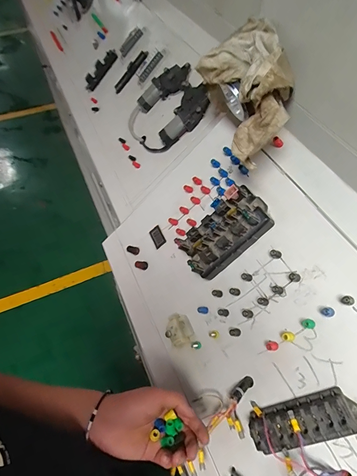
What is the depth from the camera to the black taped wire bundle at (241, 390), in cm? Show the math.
Opposite edges: (251, 377), (231, 400)
True size parallel to the image plane: about 4.5 cm
Apparent size = sqrt((251 - 231)^2 + (400 - 377)^2) = 30 px
Focal length: about 310 px
Depth = focal length * true size / apparent size = 310 * 4.5 / 30 = 46.5 cm
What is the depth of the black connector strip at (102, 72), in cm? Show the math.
Opposite edges: (114, 50), (85, 88)
True size parallel to the image plane: about 14.5 cm
Apparent size = sqrt((114 - 85)^2 + (88 - 50)^2) = 48 px
Depth = focal length * true size / apparent size = 310 * 14.5 / 48 = 93.6 cm
